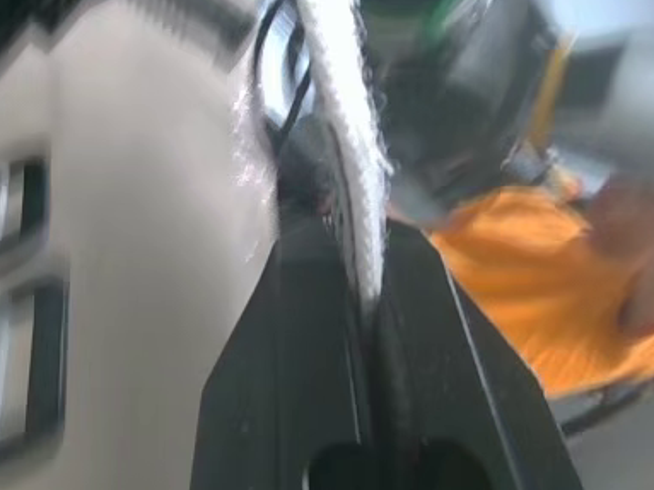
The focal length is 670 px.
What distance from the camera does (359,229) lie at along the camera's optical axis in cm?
7.1

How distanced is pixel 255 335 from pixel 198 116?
270 millimetres

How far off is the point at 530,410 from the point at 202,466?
0.098ft

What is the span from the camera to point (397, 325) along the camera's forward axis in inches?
2.60

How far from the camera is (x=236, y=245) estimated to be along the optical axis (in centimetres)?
29.1

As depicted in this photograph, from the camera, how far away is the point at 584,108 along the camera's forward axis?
0.318 meters

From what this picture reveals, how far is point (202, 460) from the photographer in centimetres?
5.9

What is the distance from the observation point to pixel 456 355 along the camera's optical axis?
6.5 centimetres

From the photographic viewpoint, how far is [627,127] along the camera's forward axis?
1.029 ft

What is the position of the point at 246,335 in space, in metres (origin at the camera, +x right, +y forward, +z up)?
(-0.008, 0.066, -0.009)

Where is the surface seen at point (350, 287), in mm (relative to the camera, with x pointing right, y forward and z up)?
(2, 71, -4)

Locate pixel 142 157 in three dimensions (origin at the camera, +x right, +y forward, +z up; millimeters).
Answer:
(-73, 261, 35)

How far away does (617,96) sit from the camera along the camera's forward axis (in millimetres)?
305

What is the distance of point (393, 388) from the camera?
0.062m

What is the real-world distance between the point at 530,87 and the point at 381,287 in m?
0.280
